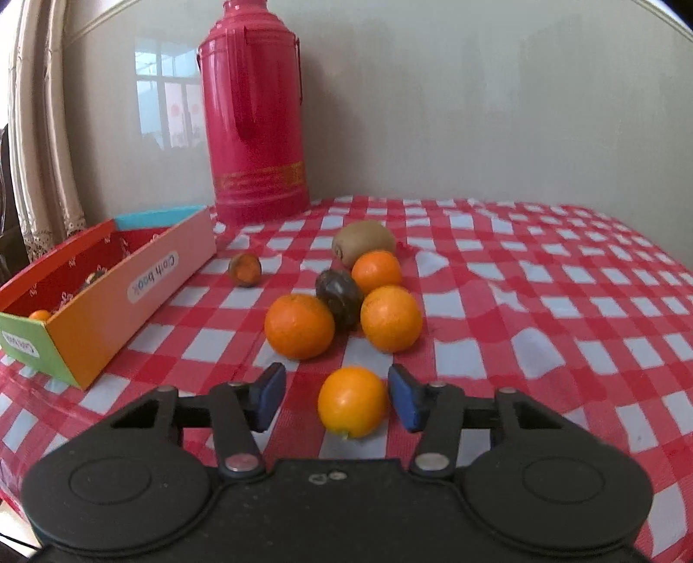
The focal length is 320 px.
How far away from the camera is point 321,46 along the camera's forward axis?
427mm

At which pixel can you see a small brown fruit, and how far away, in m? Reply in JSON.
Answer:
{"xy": [245, 270], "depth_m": 0.271}

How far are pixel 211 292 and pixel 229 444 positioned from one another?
238 millimetres

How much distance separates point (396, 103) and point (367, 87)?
0.186 feet

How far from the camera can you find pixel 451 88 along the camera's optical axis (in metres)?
0.435

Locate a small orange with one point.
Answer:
[40, 315]

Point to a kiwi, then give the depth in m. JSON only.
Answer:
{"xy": [363, 241], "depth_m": 0.273}

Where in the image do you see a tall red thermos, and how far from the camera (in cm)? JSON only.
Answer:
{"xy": [256, 112], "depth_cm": 36.2}

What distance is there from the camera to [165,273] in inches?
10.32

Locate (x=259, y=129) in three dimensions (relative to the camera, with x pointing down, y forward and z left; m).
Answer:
(-0.216, 0.377, 0.102)

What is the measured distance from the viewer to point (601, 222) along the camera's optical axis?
15.98 inches

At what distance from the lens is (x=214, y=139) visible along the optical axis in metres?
0.395

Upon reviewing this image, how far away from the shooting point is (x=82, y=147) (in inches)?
21.86

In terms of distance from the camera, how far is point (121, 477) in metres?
0.044

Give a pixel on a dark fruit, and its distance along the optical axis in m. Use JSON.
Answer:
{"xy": [339, 296], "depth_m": 0.197}

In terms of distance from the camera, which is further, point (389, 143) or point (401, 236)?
point (389, 143)

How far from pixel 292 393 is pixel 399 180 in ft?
1.495

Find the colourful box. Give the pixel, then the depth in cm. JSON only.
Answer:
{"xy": [108, 320], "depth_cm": 19.3}

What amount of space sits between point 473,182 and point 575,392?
46.0 centimetres

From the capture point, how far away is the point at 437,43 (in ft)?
1.302

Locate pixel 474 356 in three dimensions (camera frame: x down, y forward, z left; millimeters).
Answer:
(38, 182, -83)

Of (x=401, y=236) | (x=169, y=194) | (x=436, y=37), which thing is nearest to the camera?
(x=401, y=236)

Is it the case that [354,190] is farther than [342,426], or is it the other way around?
[354,190]
